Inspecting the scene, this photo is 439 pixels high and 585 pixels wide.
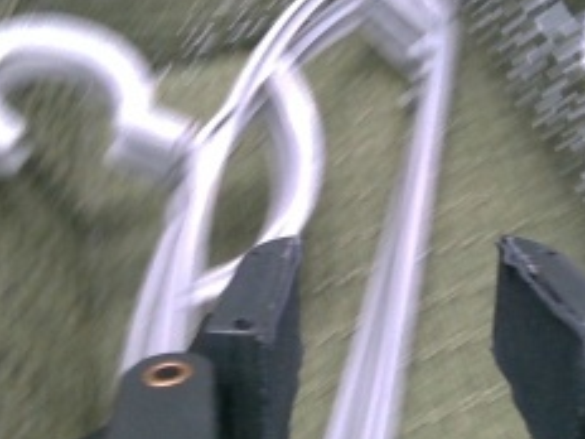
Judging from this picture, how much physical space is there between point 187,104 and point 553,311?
29.5 cm

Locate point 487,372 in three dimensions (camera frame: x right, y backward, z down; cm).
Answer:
(8.6, -23.0, 6.7)

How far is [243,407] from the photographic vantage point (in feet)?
0.246

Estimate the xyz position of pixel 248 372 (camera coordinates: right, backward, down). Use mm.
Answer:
(-6, -74, 21)

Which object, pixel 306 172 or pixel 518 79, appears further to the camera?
pixel 518 79

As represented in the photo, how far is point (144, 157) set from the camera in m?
0.230

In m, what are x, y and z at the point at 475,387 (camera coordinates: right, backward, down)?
(0.080, -0.228, 0.073)

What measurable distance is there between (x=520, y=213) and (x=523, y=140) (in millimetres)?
49

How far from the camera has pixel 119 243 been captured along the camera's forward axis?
0.292 m

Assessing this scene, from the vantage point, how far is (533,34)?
270 mm

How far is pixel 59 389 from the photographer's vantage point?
0.217m

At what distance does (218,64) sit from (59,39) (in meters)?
0.137

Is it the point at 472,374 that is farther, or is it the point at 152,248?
the point at 152,248

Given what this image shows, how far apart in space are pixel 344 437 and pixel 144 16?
0.844 ft

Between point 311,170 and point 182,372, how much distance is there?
178 mm

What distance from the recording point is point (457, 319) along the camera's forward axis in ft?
0.805

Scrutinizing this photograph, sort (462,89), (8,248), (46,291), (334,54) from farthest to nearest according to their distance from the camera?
1. (334,54)
2. (462,89)
3. (46,291)
4. (8,248)

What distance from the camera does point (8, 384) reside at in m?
0.184

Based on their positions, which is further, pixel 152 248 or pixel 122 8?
pixel 122 8

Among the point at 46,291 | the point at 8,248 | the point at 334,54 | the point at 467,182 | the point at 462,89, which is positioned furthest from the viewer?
the point at 334,54

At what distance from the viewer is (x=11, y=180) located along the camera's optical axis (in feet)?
0.759

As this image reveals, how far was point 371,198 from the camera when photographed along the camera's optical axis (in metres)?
0.290

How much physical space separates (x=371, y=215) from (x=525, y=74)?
0.113 m
